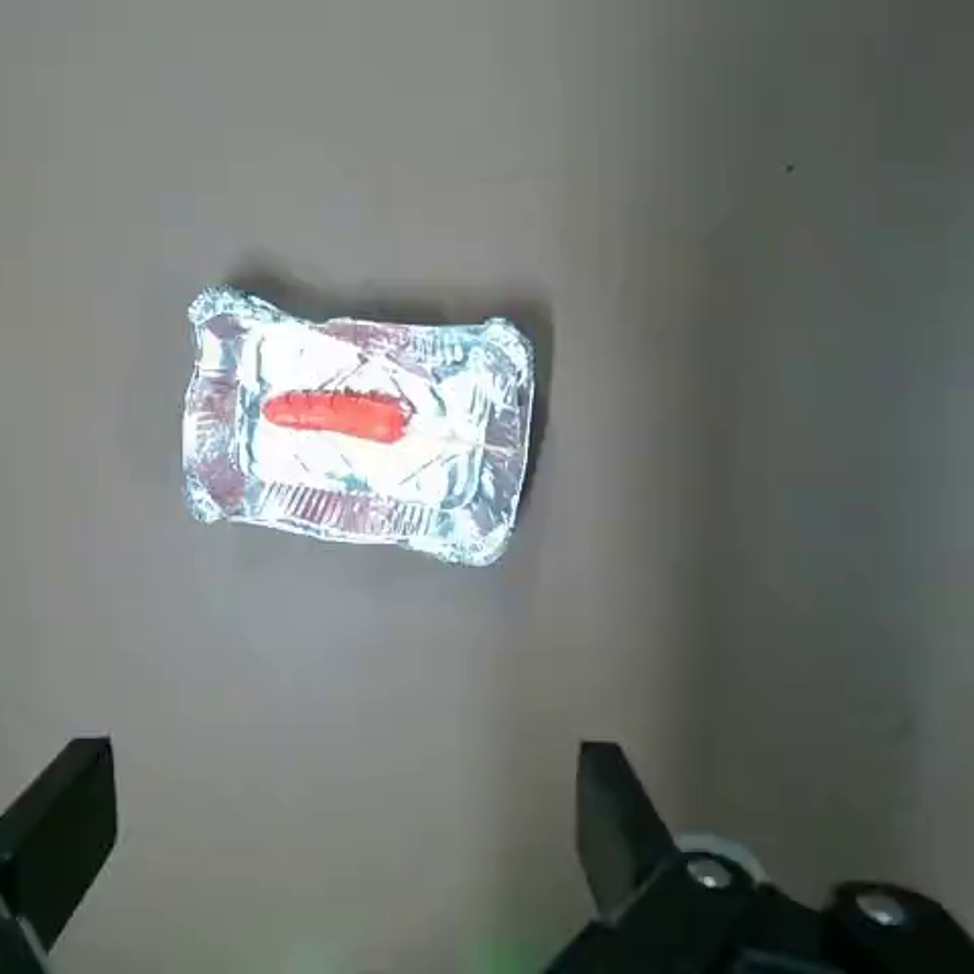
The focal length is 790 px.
pre-approach end effector alignment for the aluminum foil pan @ 218,337	left by 0.114 meters, up by 0.110 meters
remaining stroke from the jaw tips to the aluminum foil pan @ 218,337	0.380 meters
